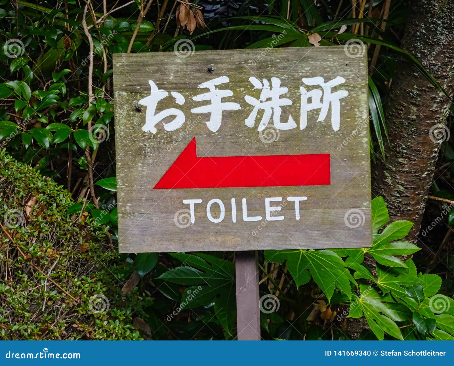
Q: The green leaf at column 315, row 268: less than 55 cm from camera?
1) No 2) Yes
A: 1) No
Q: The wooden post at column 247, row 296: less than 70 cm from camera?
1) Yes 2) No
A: 2) No
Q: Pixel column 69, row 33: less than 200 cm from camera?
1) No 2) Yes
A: 2) Yes
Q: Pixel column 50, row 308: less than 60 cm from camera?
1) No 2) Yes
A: 1) No
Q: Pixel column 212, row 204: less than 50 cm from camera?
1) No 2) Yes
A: 1) No
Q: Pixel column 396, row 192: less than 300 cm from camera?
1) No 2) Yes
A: 2) Yes
